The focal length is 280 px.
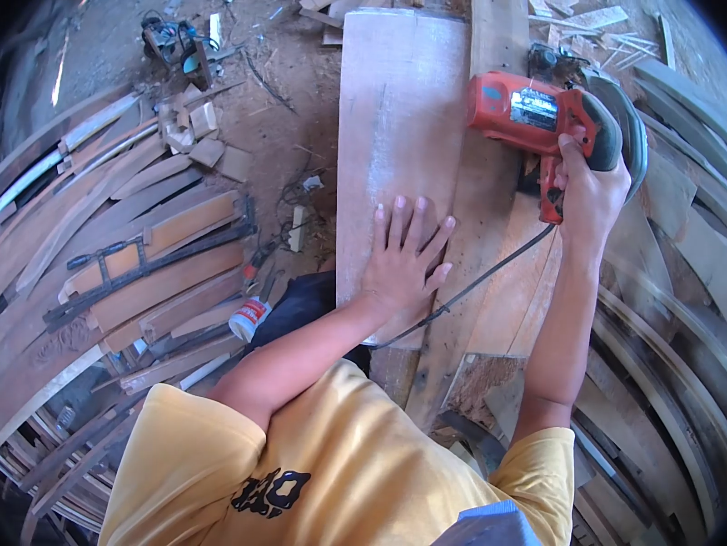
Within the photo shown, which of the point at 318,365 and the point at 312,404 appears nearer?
the point at 312,404

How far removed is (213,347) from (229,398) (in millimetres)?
1384

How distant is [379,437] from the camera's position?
0.857 feet

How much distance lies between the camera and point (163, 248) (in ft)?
2.967

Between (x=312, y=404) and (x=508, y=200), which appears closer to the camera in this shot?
(x=312, y=404)

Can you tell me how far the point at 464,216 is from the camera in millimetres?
399

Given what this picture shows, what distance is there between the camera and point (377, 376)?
0.649 metres

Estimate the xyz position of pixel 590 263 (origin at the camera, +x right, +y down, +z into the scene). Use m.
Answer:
(0.230, -0.012, 0.216)

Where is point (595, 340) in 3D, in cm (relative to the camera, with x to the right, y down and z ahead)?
(80.0, 22.2, 69.6)

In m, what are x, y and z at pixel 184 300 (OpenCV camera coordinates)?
(-0.795, 0.117, 1.058)

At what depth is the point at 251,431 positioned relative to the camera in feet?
0.684

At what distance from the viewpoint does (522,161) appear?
0.349 metres

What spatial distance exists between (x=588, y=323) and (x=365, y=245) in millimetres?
353

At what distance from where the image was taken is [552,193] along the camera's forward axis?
27.6cm

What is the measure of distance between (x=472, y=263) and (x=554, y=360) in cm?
20.8

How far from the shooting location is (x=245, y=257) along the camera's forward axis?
1288mm

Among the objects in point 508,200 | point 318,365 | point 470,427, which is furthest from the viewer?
point 470,427

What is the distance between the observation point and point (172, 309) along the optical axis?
1.038 metres

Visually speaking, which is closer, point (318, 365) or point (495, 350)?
point (318, 365)

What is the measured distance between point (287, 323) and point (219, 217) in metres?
0.801

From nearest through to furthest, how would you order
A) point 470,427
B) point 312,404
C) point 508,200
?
1. point 312,404
2. point 508,200
3. point 470,427

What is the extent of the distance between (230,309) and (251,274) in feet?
1.088

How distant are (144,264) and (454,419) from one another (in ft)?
5.719
